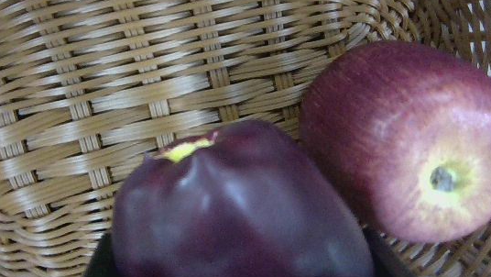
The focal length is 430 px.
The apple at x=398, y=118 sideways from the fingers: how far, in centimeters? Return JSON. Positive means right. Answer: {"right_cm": 5.6}
